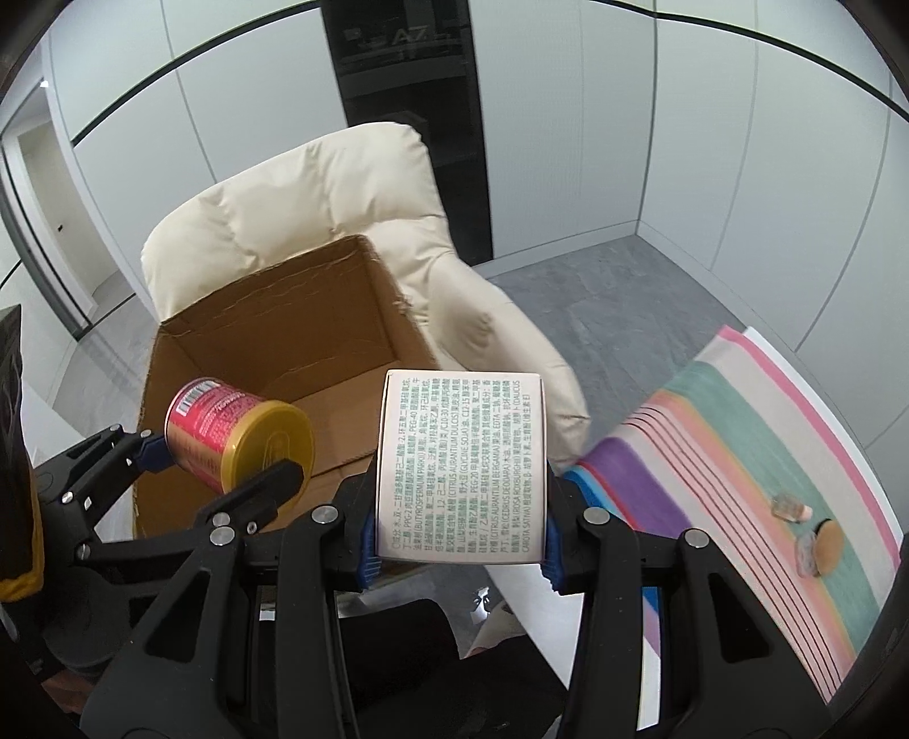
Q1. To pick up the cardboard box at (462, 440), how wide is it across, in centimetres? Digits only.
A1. 4.3

